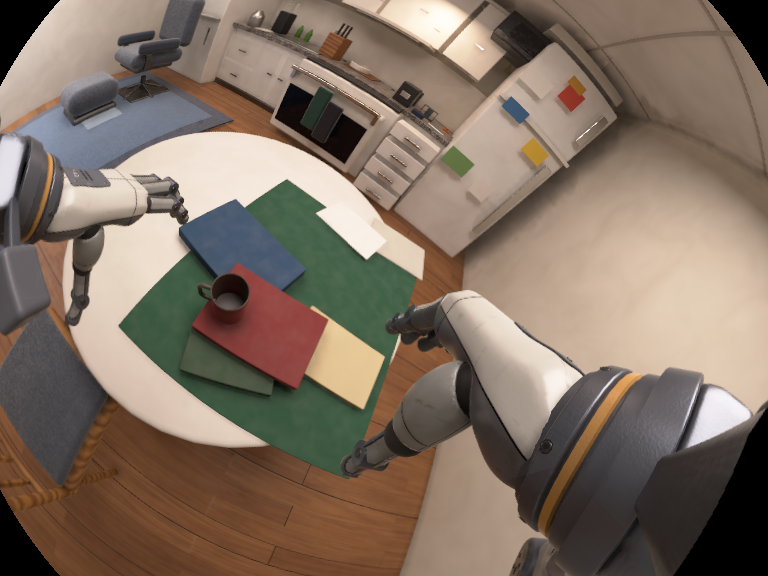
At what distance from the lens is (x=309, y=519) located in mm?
920

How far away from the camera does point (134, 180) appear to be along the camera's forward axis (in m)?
0.14

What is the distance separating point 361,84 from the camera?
2.00 m

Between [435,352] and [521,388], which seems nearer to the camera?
[521,388]

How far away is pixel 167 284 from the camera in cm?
49.9

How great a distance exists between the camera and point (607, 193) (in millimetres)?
1422

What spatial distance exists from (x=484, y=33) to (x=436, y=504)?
3942 mm

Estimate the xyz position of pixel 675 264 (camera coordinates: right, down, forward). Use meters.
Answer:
(1.491, -0.120, 0.727)

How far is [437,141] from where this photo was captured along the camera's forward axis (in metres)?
2.33

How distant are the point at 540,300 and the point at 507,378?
186.6 cm

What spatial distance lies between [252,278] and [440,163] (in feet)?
7.18

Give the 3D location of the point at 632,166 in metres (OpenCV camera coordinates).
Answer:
(1.962, -0.959, 1.230)

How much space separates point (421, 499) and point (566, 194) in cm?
275.0

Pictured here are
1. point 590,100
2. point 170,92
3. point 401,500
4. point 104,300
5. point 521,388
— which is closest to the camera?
point 521,388

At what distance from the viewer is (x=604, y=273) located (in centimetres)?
119.1

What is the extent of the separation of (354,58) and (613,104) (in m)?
2.96

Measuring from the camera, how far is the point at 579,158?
196.3 cm

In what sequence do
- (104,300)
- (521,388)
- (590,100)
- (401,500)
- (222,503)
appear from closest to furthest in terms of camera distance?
1. (521,388)
2. (104,300)
3. (222,503)
4. (401,500)
5. (590,100)

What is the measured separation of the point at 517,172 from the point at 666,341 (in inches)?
75.51

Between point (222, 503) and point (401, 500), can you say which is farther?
point (401, 500)

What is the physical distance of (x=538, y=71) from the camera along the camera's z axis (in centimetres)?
130.3

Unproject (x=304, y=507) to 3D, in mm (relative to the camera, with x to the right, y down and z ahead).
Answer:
(-401, 1108, 949)
